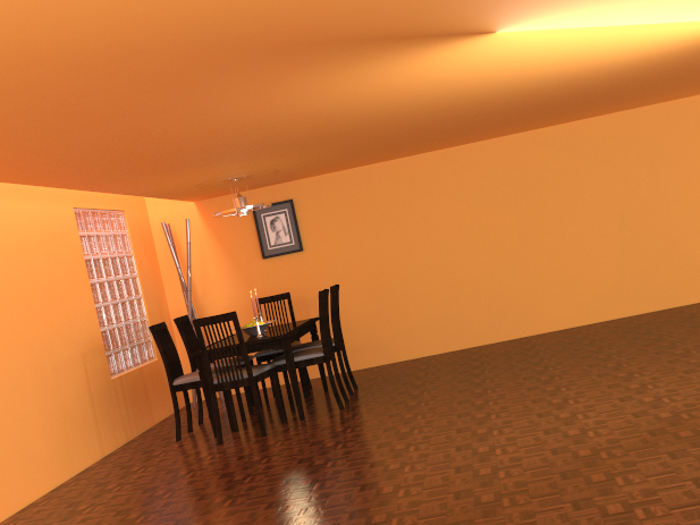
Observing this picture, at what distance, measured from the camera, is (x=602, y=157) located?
842 cm

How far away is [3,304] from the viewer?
231 inches

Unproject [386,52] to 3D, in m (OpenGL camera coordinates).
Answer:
(0.14, 0.78, -3.78)

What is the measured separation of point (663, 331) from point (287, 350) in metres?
2.72

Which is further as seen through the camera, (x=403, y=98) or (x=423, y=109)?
(x=423, y=109)

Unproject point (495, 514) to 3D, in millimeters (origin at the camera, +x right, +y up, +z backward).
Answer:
(514, -891, -3512)

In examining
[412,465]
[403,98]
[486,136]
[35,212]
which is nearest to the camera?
[412,465]

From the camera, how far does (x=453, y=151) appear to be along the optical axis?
337 inches

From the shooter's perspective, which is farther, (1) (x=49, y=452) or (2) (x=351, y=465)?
(1) (x=49, y=452)

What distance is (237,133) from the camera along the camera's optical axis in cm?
514

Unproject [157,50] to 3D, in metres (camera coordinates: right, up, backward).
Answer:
(-0.57, 0.63, -3.05)

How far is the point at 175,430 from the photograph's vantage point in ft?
24.2

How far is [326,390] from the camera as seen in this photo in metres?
7.70

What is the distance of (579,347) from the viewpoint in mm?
7219

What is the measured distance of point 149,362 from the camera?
816 cm

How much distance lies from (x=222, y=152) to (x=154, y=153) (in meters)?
0.60

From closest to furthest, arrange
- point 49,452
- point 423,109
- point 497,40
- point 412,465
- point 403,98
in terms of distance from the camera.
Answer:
point 497,40, point 412,465, point 403,98, point 423,109, point 49,452

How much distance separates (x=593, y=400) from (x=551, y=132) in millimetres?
3811

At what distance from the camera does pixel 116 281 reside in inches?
308

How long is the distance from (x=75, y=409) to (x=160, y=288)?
2.37 metres

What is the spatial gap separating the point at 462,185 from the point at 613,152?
130cm

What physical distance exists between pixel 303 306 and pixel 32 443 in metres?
3.30
